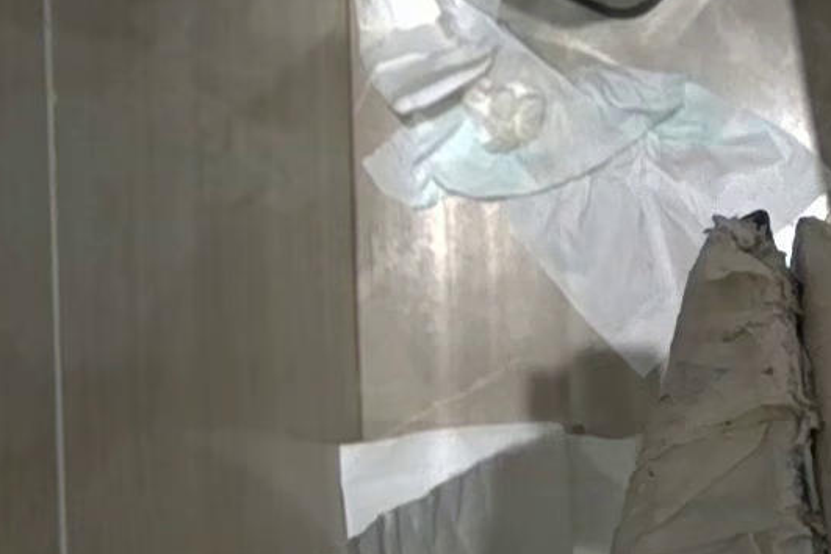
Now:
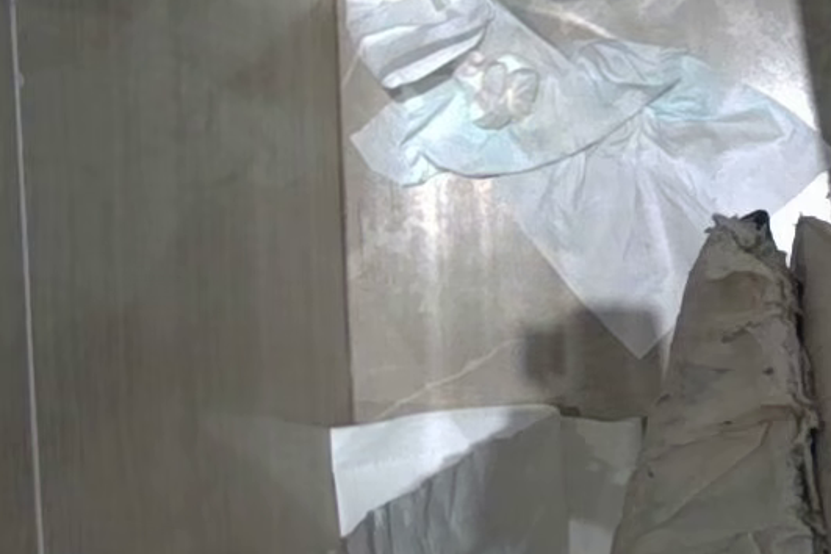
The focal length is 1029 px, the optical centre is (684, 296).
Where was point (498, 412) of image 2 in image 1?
[504, 429]
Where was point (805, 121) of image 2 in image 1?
[803, 144]
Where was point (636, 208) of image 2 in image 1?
[639, 230]
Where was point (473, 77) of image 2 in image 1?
[482, 103]
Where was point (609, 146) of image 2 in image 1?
[614, 169]
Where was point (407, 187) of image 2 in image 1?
[417, 209]
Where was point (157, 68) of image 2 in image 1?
[179, 89]
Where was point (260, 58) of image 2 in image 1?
[277, 83]
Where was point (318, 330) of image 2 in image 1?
[329, 349]
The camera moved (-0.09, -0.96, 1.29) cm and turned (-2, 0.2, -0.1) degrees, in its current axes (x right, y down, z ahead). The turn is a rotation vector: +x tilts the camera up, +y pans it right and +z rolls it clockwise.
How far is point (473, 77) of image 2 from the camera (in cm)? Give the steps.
Match in image 1: (482, 103)
Lens distortion: small
Without the rotation = (482, 103) rotated by (2, -0.2, 0.1) degrees = (477, 65)
Parallax in y = 65 - 77 = -12 px
Pixels from centre = 65 - 296 = -231 px
Depth = (focal length * move down - pixels from centre * move ahead) / parallax = (1029 * (-0.96) - (-231) * 1.29) / (-12) = (-987.84 - (-297.99)) / (-12) = -689.85 / (-12) = 57.5 cm
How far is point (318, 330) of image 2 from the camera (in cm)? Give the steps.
Match in image 1: (329, 349)
Lens distortion: small
Without the rotation = (329, 349) rotated by (2, -0.2, 0.1) degrees = (325, 312)
Parallax in y = 312 - 330 = -18 px
Pixels from centre = 312 - 296 = 16 px
Depth = (focal length * move down - pixels from centre * move ahead) / parallax = (1029 * (-0.96) - 16 * 1.29) / (-18) = (-987.84 - 20.64) / (-18) = -1008.48 / (-18) = 56.0 cm
